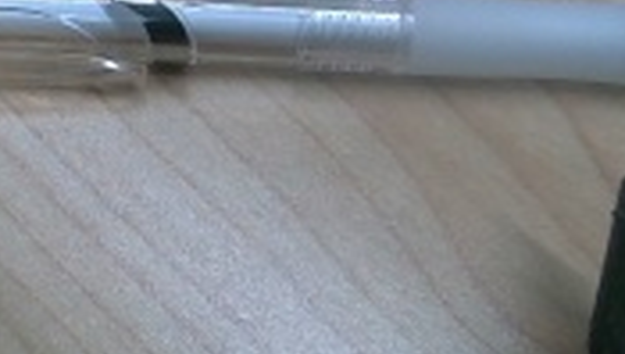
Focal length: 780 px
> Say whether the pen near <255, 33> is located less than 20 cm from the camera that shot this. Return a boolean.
True
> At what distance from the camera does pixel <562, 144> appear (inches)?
4.7 in.
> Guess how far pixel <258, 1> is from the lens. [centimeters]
10.9 cm.
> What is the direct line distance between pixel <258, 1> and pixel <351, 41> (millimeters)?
14 mm.
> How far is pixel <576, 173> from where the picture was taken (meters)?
0.117 m.
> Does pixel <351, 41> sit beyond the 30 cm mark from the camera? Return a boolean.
False
